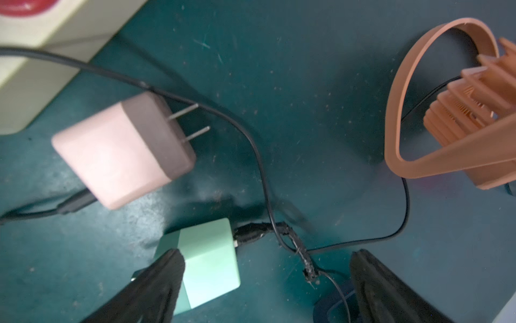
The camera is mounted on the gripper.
> If someone blew on the pink plug adapter from the side facing the middle of the photo, which way would it drift in the image, left or right?
left
> After rotating this photo by 180 degrees, is the pink plug adapter to the left or right of the orange desk fan?
right
> To look directly at the orange desk fan, should a person facing the camera head-on turn left or right?
left
> Would the orange desk fan need a longer hook than the pink plug adapter to pull it in to the camera?
yes
